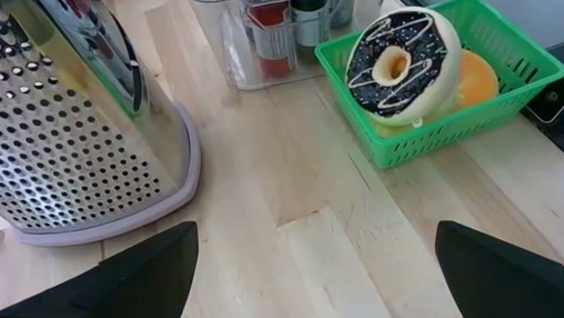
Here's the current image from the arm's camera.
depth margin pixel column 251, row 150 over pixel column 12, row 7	16.3 centimetres
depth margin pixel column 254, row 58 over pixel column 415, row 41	9.3 centimetres
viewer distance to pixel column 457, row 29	32.5 centimetres
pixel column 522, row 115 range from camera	30.4 centimetres
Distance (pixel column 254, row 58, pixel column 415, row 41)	14.7 centimetres
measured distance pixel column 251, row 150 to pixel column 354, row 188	9.6 centimetres
